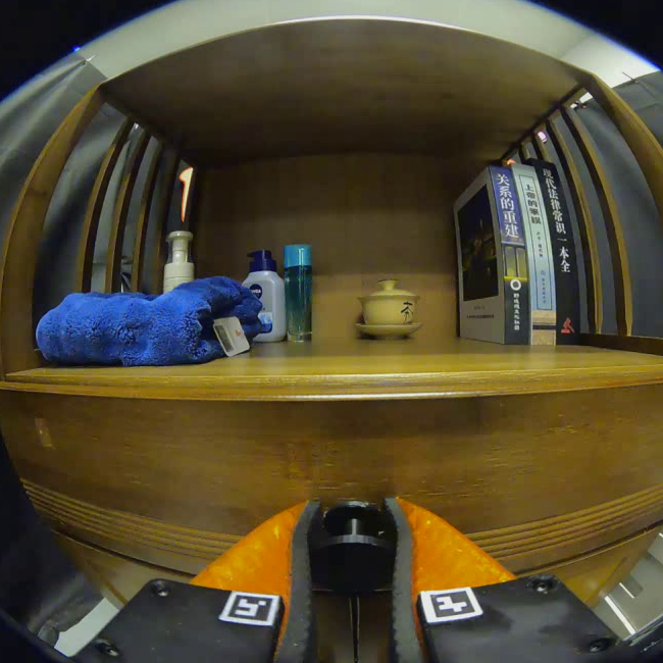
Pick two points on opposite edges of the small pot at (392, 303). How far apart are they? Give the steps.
Physical size ≈ 7.2 cm
Edge pixels: (360, 302), (416, 302)
Size in pixels = 416 - 360 = 56 px
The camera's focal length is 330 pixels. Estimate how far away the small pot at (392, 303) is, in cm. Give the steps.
Depth = focal length · physical size / size in pixels = 330 · 7.2 / 56 = 42.4 cm
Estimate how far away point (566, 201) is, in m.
0.29
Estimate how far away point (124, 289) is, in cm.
31.4
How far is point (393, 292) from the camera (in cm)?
41.6
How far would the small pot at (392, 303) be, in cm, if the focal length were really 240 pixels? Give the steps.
Depth = focal length · physical size / size in pixels = 240 · 7.2 / 56 = 30.9 cm
